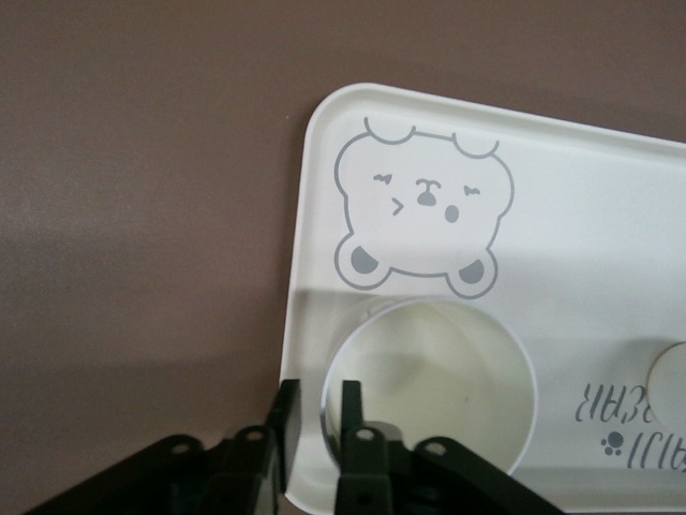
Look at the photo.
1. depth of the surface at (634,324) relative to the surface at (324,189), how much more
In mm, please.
39 millimeters
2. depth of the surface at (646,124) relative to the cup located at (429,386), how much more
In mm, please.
43 millimeters
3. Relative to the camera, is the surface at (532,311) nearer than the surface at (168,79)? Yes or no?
no
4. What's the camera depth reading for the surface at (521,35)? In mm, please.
237 millimeters
